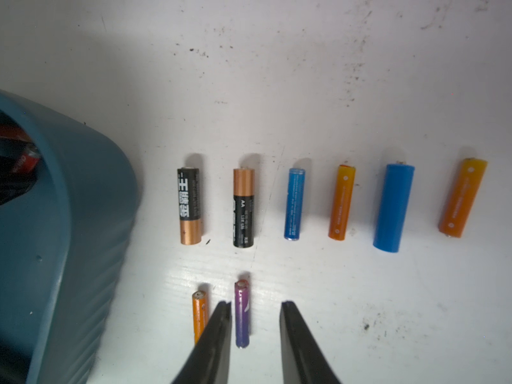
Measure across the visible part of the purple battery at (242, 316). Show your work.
Real span ≈ 4.6 cm
Edge pixels: (241, 279), (243, 347)
Apparent span = sqrt((243 - 241)^2 + (347 - 279)^2) = 68 px
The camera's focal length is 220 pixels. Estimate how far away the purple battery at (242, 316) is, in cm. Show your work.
Depth = focal length * real span / apparent span = 220 * 4.6 / 68 = 14.9 cm
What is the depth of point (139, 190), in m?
0.158
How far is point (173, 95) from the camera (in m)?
0.146
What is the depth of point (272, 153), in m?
0.142
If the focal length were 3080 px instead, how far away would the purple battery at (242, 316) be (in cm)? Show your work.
Depth = focal length * real span / apparent span = 3080 * 4.6 / 68 = 208.4 cm
